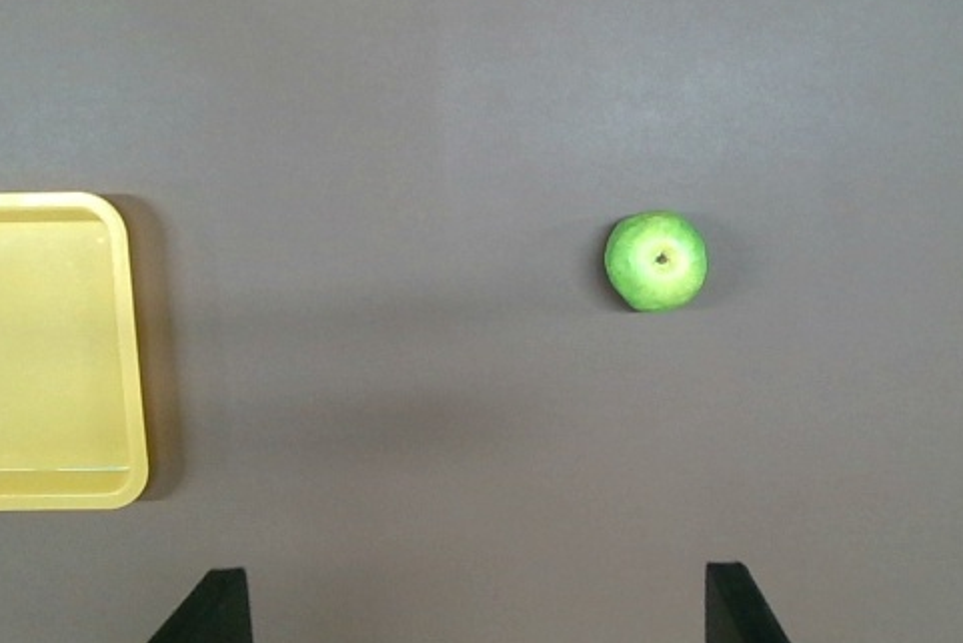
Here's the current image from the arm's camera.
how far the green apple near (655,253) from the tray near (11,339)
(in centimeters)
Approx. 54.3 cm.
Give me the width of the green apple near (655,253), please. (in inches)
Approx. 2.9 in.
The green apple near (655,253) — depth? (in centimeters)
Approx. 57.2 cm.
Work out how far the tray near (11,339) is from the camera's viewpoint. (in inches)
Approx. 25.6 in.
